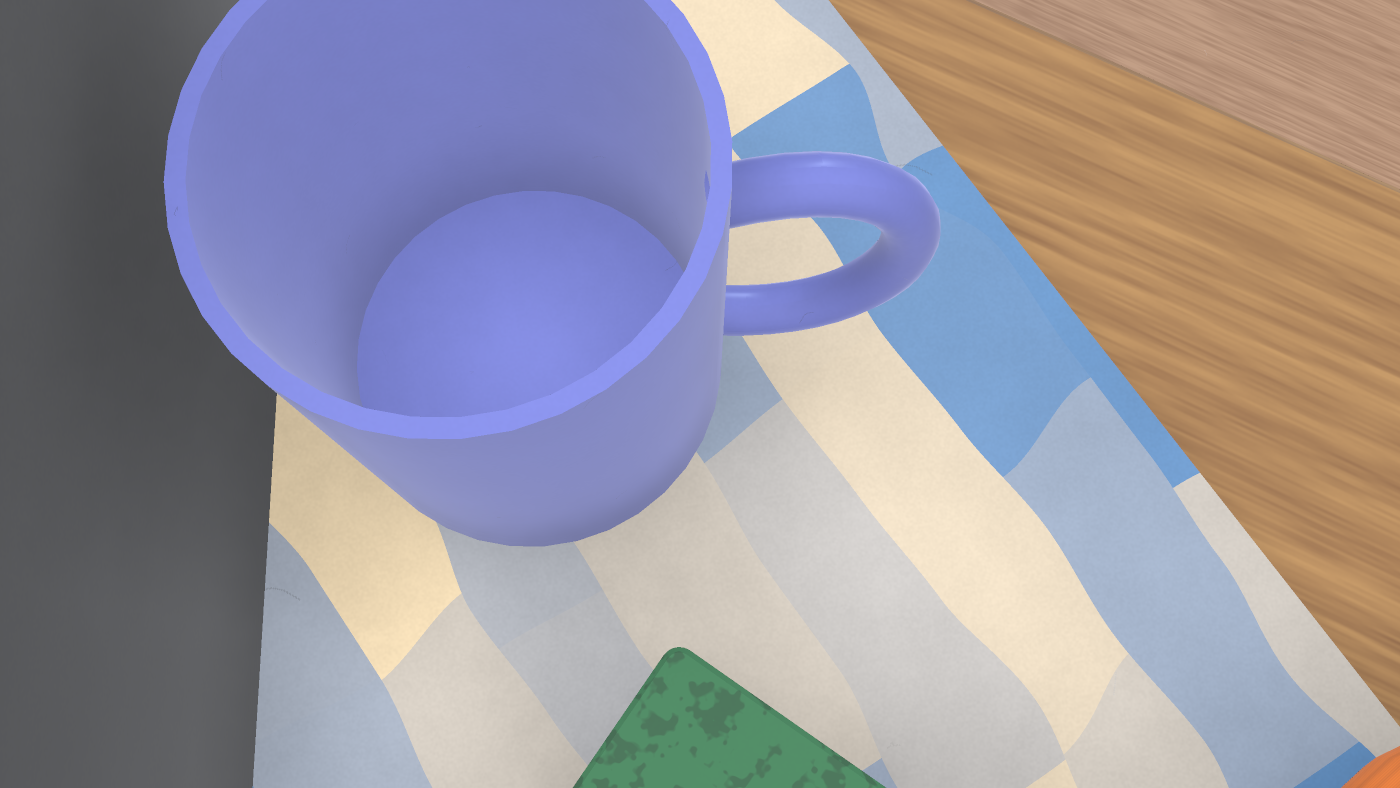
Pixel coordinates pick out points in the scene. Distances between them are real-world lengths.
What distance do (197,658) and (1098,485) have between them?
0.18 m

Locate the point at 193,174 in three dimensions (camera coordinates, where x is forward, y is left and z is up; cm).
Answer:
(21.0, 7.1, 3.1)

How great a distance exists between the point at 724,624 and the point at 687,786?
0.05 m

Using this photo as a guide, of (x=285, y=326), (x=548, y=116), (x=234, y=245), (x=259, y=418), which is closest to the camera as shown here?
(x=234, y=245)

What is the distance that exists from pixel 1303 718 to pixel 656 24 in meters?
0.19

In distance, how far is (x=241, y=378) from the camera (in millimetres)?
289

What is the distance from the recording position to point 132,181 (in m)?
0.23

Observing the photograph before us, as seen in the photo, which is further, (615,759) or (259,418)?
(259,418)

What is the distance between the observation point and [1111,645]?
301 millimetres

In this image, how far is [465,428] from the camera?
0.651 ft

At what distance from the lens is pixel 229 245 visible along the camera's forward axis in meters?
0.22

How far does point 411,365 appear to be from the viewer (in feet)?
1.02

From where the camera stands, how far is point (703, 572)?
0.30 metres

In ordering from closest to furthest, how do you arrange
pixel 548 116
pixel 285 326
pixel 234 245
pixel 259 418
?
pixel 234 245 < pixel 285 326 < pixel 548 116 < pixel 259 418

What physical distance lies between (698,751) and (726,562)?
52 mm

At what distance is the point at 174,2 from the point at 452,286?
0.08 m

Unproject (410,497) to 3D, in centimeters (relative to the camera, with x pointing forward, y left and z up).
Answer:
(26.9, 5.2, -1.9)

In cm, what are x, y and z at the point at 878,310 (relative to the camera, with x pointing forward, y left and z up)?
(31.7, -3.8, 1.8)

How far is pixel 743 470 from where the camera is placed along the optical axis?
30.9cm

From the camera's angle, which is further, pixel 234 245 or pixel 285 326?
pixel 285 326

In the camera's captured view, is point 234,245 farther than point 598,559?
No

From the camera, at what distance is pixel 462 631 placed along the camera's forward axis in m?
0.30

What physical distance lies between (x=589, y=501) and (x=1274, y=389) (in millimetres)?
151
